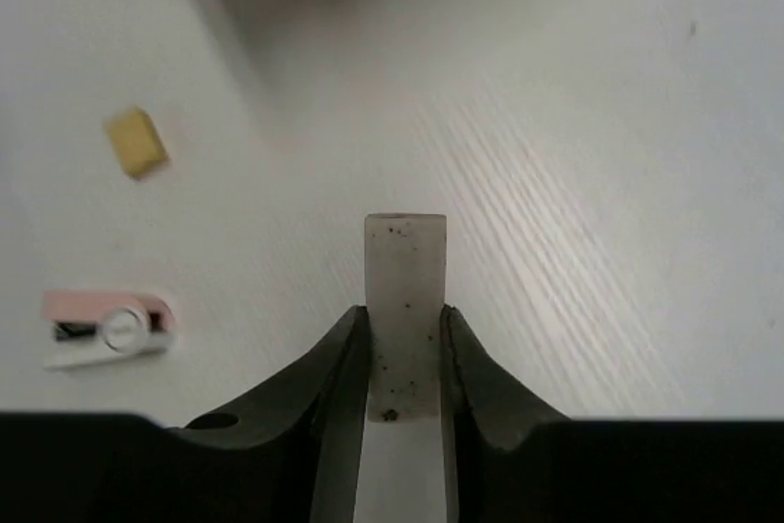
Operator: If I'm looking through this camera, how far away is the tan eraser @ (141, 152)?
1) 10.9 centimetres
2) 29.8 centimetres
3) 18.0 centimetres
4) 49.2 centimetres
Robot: 2)
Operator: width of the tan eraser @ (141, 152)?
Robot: 2.5 centimetres
